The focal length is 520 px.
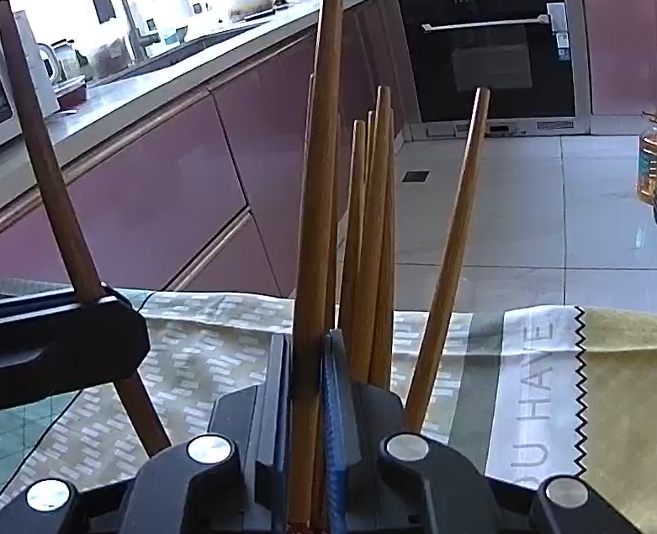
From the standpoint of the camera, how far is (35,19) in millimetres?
1321

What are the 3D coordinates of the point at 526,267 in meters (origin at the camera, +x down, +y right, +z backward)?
(0.010, 0.616, -1.531)

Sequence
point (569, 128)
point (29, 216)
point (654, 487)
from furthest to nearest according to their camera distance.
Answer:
1. point (569, 128)
2. point (29, 216)
3. point (654, 487)

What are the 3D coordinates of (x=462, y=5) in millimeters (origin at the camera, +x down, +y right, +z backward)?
(-1139, 607, -2018)

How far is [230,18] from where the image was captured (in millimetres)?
1914

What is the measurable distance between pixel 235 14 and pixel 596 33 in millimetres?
1555

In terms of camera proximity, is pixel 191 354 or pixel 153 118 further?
pixel 153 118

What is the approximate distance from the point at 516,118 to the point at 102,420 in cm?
232.7

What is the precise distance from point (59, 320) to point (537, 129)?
245.7 cm

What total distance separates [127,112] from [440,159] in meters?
1.657

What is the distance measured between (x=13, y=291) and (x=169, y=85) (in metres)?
0.637

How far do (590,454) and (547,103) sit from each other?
226.8 centimetres

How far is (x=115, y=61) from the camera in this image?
1.412 meters

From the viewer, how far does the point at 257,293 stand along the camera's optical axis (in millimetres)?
1339

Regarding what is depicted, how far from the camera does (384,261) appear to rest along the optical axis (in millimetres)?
159

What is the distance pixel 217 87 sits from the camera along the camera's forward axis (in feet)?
3.771

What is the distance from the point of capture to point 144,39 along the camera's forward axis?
4.922 feet

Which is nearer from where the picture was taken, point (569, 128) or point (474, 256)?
point (474, 256)

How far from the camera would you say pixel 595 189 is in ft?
5.833

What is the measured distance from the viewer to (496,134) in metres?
2.324

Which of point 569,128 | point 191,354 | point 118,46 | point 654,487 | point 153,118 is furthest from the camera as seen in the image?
point 569,128

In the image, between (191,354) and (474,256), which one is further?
(474,256)

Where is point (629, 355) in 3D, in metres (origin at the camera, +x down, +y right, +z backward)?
(0.056, 0.179, -0.267)
